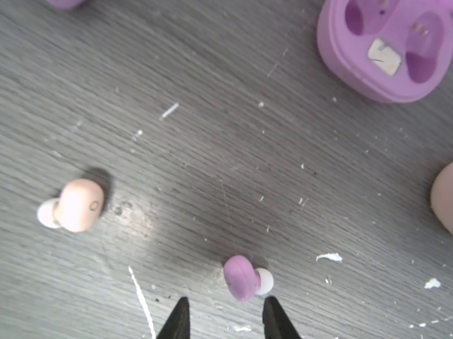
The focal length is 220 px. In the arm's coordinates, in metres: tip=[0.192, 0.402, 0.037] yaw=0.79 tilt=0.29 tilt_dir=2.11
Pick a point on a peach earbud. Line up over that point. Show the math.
Peach earbud: pixel (78, 205)
Going straight down, the gripper lands at: (224, 283)
Offset right in the picture ~ -0.060 m
Offset up in the picture ~ 0.042 m
Picture right, in the arm's axes = (cos(yaw), sin(yaw)) = (cos(0.79), sin(0.79)) = (0.704, 0.710)
Picture up, in the arm's axes = (-sin(yaw), cos(yaw)) = (-0.710, 0.704)
Move = offset right * picture right + offset up * picture up = -0.060 * (0.704, 0.710) + 0.042 * (-0.710, 0.704) = (-0.072, -0.013) m
Target = tip + move = (0.192, 0.402) + (-0.072, -0.013) = (0.120, 0.389) m
Length of the move = sqrt((-0.072)**2 + (-0.013)**2) = 0.073 m
Lined up to begin with (within 0.02 m)? 0.073 >= 0.02, so no
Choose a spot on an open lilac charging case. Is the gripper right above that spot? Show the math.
Open lilac charging case: pixel (384, 45)
Going straight down, the gripper lands at: (224, 283)
Offset right in the picture ~ 0.064 m
Offset up in the picture ~ 0.102 m
Picture right, in the arm's axes = (cos(yaw), sin(yaw)) = (cos(0.79), sin(0.79)) = (0.704, 0.710)
Picture up, in the arm's axes = (-sin(yaw), cos(yaw)) = (-0.710, 0.704)
Move = offset right * picture right + offset up * picture up = 0.064 * (0.704, 0.710) + 0.102 * (-0.710, 0.704) = (-0.027, 0.117) m
Target = tip + move = (0.192, 0.402) + (-0.027, 0.117) = (0.165, 0.519) m
Length of the move = sqrt((-0.027)**2 + 0.117**2) = 0.120 m
Lined up (within 0.02 m)? 0.120 >= 0.02, so no
